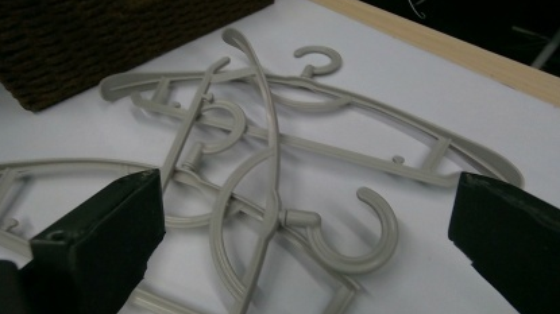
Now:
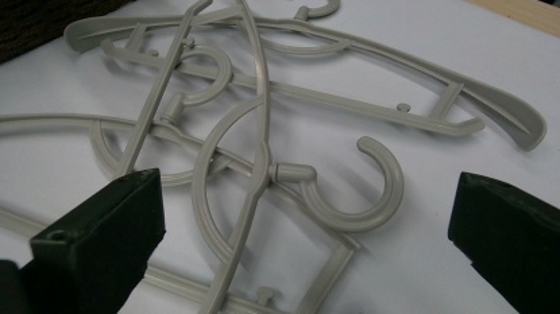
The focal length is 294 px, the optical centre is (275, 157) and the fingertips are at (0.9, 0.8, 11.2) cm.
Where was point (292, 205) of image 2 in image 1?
[299, 248]
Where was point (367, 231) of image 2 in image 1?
[366, 273]
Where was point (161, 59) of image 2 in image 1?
[183, 111]
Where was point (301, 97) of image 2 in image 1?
[307, 149]
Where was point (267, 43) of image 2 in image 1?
[278, 98]
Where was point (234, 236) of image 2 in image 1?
[247, 276]
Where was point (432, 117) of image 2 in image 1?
[424, 169]
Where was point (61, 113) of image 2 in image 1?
[92, 158]
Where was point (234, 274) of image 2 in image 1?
[246, 312]
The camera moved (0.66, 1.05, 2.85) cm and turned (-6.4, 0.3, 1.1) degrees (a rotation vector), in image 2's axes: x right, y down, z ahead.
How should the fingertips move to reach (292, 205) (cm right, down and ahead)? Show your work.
Same point in image 1: (299, 248)
Lens distortion: small
With the camera's turn undone = (299, 248) rotated by (6.4, -0.3, -1.1) degrees = (298, 213)
Disparity in y = 213 − 205 = 8 px, too small to triangulate
Depth ≈ 20.7 cm
Right of the camera = (x − centre x) × depth / focal length = (292 − 275) × 20.7 / 294 = 1.2 cm
Down from the camera = (y − centre y) × depth / focal length = (205 − 157) × 20.7 / 294 = 3.4 cm
From the fingertips = (right, down, depth) − fingertips = (1.2, 3.4, 20.7) − (0.9, 0.8, 11.2) = (0.3, 2.6, 9.5) cm
Between the fingers? no
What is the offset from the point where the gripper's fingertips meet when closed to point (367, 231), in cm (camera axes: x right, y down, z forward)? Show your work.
Same point in image 1: (366, 273)
Lens distortion: small
With the camera's turn undone = (366, 273) rotated by (6.4, -0.3, -1.1) degrees = (363, 235)
Disparity in x = 363 − 367 = -4 px, too small to triangulate
Depth ≈ 18.2 cm
Right of the camera = (x − centre x) × depth / focal length = (367 − 275) × 18.2 / 294 = 5.7 cm
Down from the camera = (y − centre y) × depth / focal length = (231 − 157) × 18.2 / 294 = 4.6 cm
From the fingertips = (right, down, depth) − fingertips = (5.7, 4.6, 18.2) − (0.9, 0.8, 11.2) = (4.8, 3.8, 7.0) cm
Between the fingers? no
